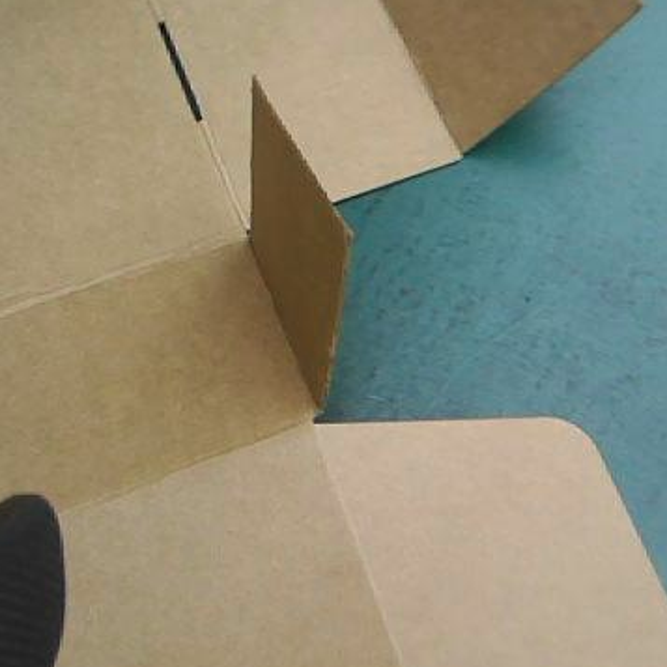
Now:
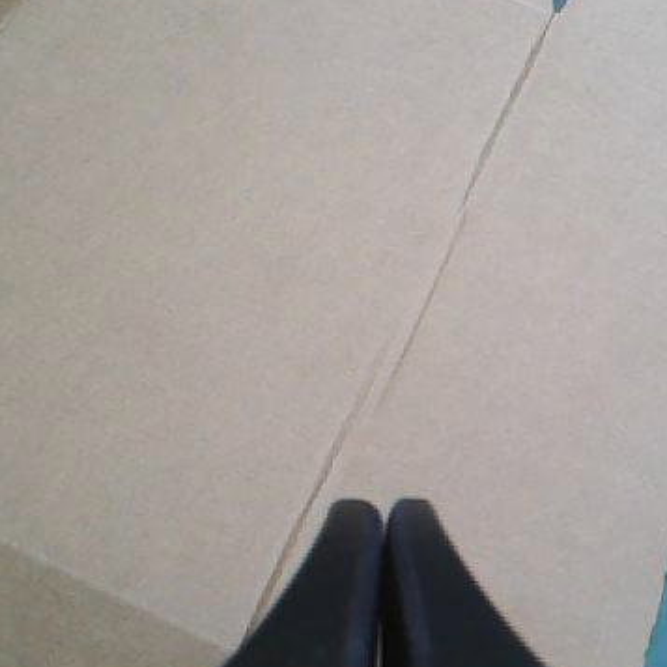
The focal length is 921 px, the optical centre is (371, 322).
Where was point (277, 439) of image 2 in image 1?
out of view
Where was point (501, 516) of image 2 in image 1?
out of view
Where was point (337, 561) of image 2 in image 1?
on the gripper
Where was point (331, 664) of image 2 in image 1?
on the gripper
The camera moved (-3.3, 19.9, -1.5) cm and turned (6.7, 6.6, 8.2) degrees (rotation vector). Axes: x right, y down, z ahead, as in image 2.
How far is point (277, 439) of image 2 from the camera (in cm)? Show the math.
Match in image 1: out of view, so can't triangulate
Depth by eye ≈ 27.7 cm
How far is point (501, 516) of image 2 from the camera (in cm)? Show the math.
Match in image 1: out of view, so can't triangulate
Depth by eye ≈ 27.0 cm
